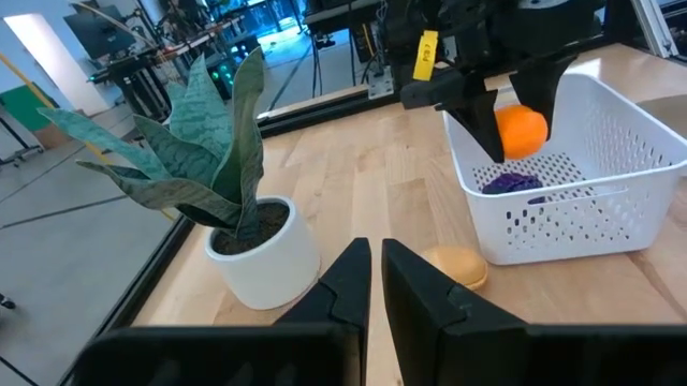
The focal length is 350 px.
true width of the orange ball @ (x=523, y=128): 4 cm
